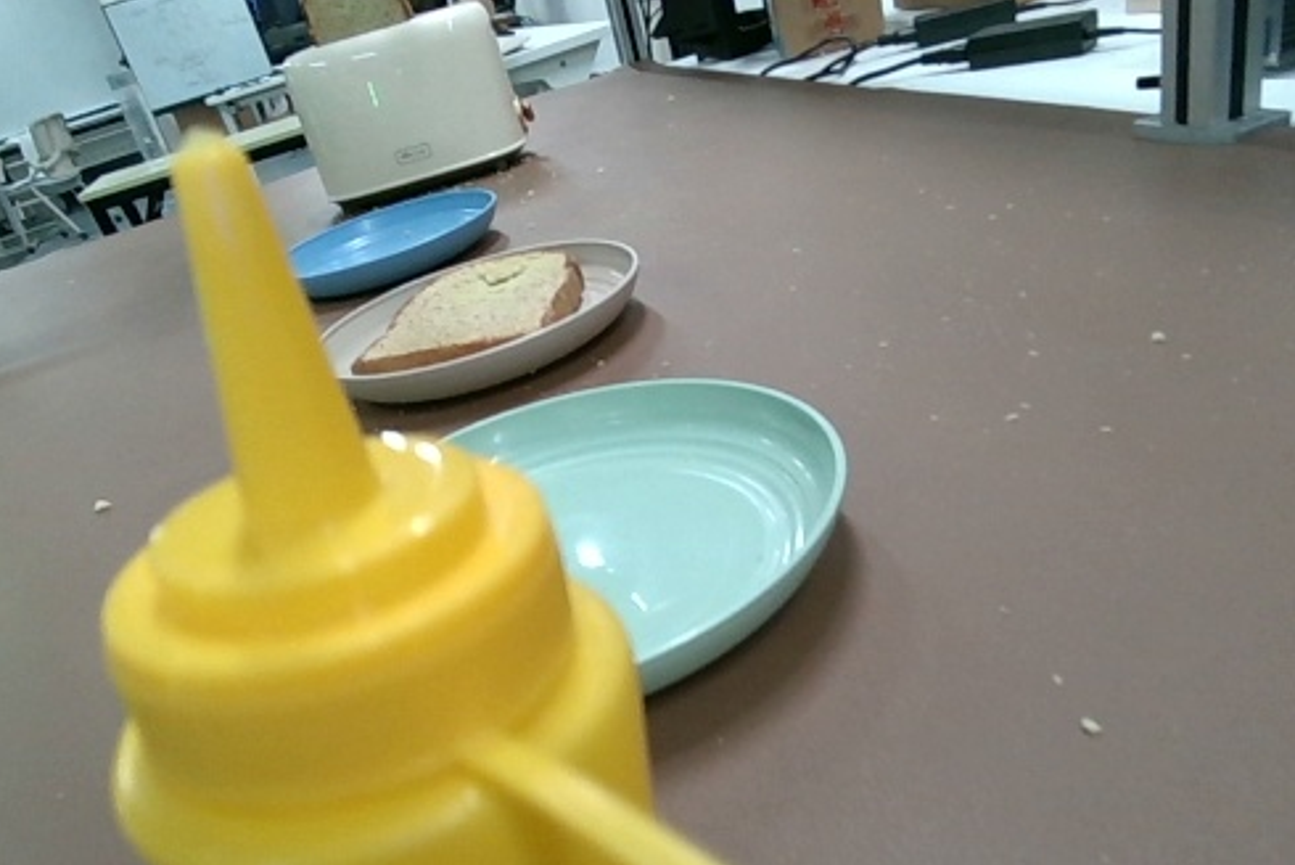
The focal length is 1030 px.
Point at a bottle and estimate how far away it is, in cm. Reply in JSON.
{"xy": [416, 816], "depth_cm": 7.2}
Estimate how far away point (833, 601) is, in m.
0.309
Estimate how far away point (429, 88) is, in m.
1.068
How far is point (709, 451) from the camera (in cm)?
39.4
